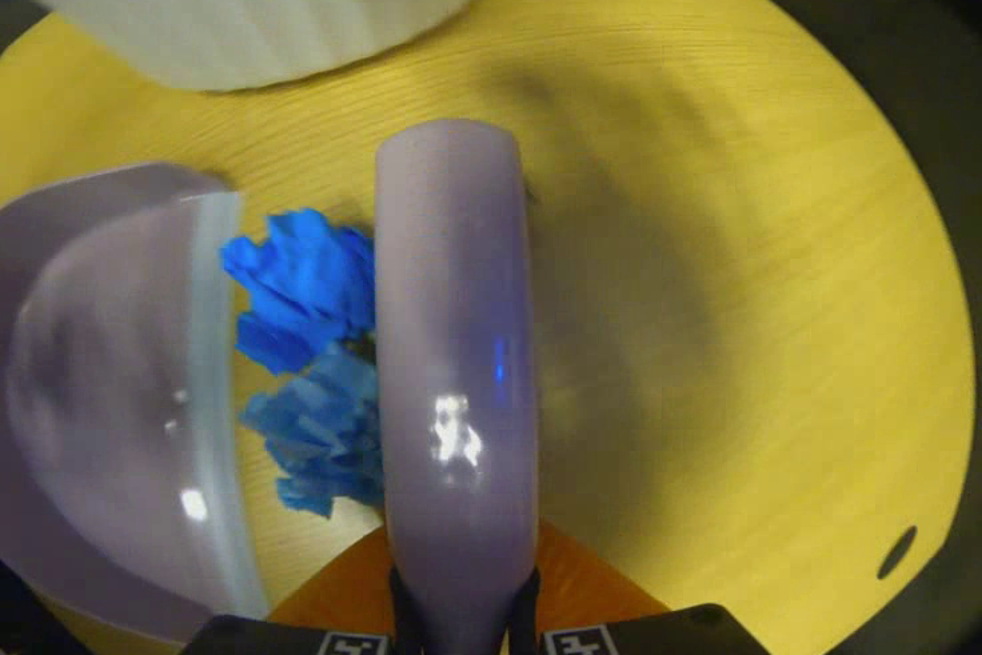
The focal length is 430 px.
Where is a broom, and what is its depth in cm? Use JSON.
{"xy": [455, 387], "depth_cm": 9.0}
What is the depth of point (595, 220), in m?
0.165
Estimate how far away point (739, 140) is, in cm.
16.0
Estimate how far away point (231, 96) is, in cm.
17.3
